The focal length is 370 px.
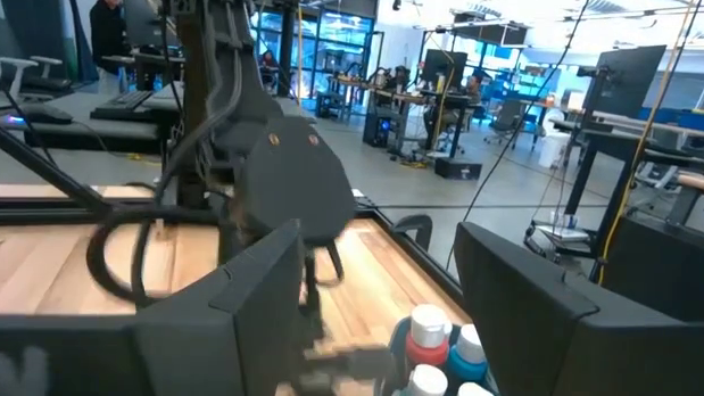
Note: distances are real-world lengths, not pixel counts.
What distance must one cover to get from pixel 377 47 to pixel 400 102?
3.918 feet

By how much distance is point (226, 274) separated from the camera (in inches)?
2.82

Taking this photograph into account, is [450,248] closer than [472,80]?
Yes

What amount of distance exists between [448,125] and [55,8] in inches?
169.90

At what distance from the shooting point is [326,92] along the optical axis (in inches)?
229.11

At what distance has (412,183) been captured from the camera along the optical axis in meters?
3.954

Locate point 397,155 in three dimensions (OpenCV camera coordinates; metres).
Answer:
(0.608, -0.569, 4.919)

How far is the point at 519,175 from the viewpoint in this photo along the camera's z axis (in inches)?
193.46

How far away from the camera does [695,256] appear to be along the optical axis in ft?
5.885

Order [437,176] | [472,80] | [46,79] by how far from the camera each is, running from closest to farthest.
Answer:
[46,79]
[437,176]
[472,80]

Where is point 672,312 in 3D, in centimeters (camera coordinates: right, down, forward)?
(164.9, 58.7, 187.4)

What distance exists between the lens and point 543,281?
6.9 cm

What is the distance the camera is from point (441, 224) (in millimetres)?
3011

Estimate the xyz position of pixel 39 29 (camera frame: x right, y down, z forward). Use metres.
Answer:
(-2.854, -1.542, 3.318)

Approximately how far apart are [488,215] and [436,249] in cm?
105.4

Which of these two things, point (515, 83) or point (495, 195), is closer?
point (495, 195)

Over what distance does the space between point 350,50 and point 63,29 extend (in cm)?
351.5

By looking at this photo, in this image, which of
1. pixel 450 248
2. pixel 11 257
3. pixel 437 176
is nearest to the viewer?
pixel 11 257

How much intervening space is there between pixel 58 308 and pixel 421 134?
490.8cm

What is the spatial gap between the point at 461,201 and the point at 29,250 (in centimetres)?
346.7

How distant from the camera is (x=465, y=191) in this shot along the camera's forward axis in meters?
3.960

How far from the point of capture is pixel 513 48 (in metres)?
5.161

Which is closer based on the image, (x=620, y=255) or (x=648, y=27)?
(x=620, y=255)
